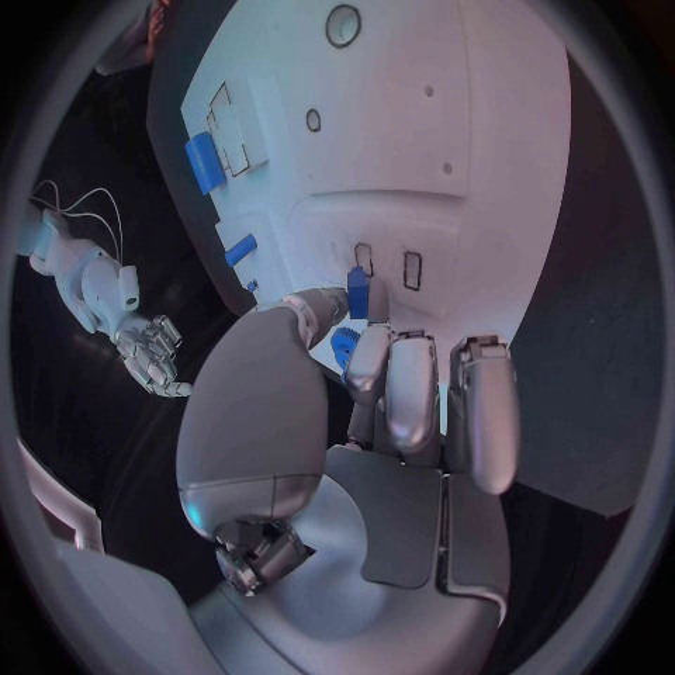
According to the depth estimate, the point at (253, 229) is 18.9 centimetres from the camera.
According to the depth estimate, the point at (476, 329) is 11.8 centimetres from the camera.
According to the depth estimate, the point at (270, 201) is 16.0 centimetres from the camera.
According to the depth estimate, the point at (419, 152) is 7.4 centimetres from the camera.
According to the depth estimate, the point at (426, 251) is 10.5 centimetres from the camera.
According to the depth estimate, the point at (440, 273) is 10.8 centimetres from the camera.
